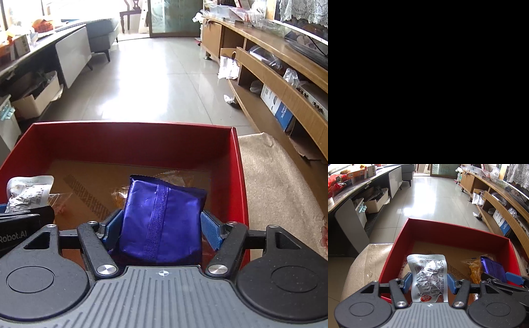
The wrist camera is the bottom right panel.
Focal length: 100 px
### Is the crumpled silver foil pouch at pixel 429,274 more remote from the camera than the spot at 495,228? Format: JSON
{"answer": false}

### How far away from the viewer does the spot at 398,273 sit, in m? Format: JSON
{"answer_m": 0.184}

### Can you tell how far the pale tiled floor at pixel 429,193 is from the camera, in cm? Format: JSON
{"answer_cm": 114.1}

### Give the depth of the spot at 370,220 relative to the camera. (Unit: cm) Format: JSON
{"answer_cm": 54.1}

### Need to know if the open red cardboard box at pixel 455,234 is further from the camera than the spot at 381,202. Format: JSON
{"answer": false}

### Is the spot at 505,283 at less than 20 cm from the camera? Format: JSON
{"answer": true}

